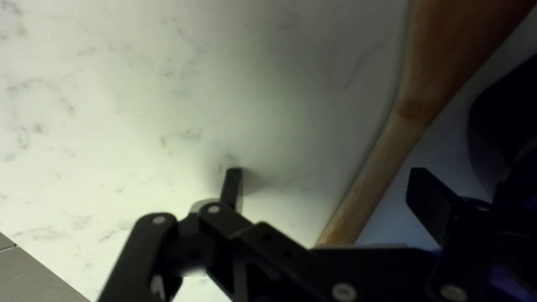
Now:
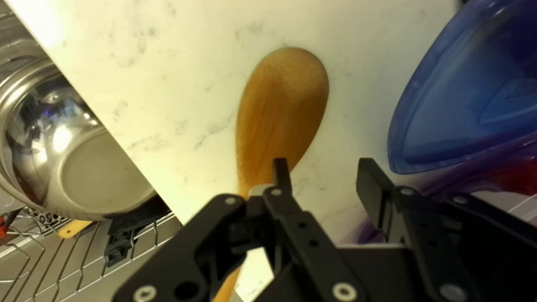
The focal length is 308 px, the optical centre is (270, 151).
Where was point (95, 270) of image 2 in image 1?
hidden
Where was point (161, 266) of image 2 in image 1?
on the gripper
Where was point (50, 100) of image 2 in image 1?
out of view
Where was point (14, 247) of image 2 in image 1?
out of view
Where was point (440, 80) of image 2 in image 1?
hidden
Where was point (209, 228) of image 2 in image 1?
on the gripper
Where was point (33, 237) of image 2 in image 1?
out of view
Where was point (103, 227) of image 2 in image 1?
hidden
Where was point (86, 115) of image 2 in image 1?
hidden
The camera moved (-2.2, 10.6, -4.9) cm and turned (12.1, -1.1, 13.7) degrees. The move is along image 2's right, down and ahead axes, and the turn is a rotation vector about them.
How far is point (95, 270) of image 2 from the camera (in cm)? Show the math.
In image 1: hidden, so can't triangulate
Depth by eye ~ 47.5 cm
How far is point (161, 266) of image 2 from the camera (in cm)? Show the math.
In image 1: it moves with the camera, so can't triangulate
Depth by eye ~ 8.7 cm
